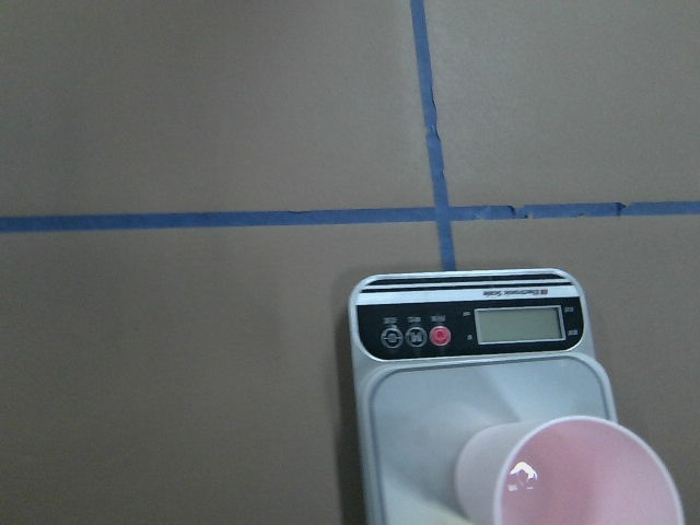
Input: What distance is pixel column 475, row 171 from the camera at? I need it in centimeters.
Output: Roughly 35.2 cm.
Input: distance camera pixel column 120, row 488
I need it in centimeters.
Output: It's 29.1 cm away.
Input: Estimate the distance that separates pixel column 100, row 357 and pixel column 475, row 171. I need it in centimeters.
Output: Estimated: 26.9 cm.
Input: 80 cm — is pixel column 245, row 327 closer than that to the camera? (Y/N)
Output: Y
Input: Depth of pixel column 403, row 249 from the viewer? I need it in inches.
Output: 13.2 in or so.
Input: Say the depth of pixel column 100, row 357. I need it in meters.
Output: Around 0.304 m.
